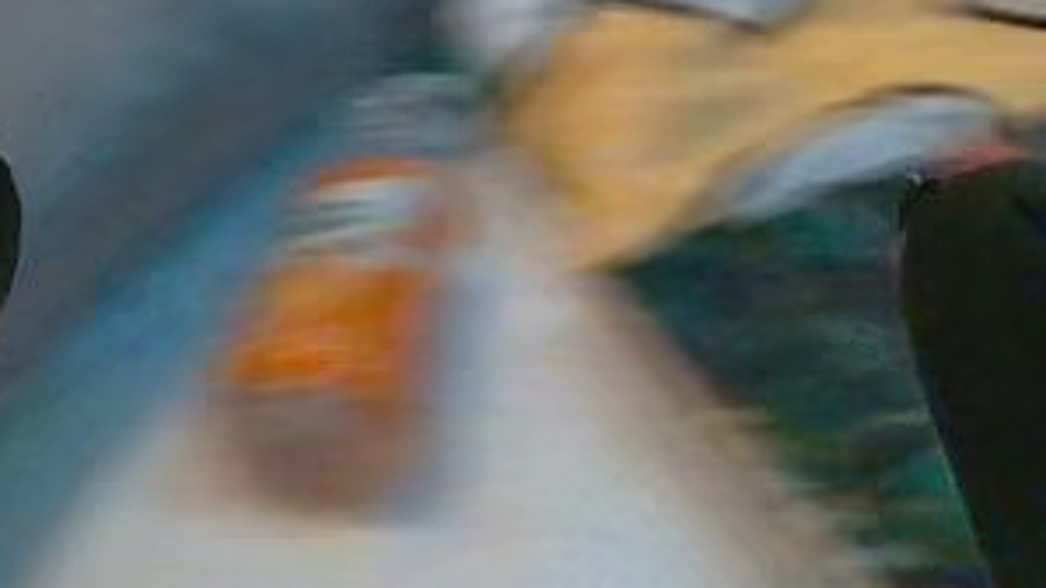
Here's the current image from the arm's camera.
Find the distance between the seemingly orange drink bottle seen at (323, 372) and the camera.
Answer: It's roughly 37.2 centimeters from the lens.
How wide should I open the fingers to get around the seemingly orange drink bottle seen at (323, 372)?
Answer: 4.7 centimeters, roughly.
